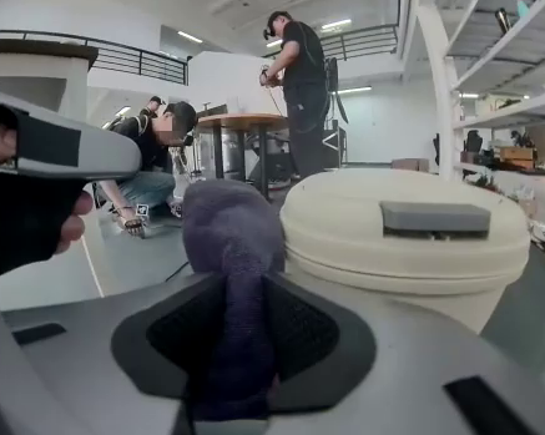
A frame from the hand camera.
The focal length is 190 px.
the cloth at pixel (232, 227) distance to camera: 0.11 m
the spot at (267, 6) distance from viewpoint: 3.93 m
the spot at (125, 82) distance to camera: 3.09 m
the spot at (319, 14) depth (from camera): 4.35 m
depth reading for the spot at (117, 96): 3.35 m
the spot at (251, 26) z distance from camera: 4.92 m
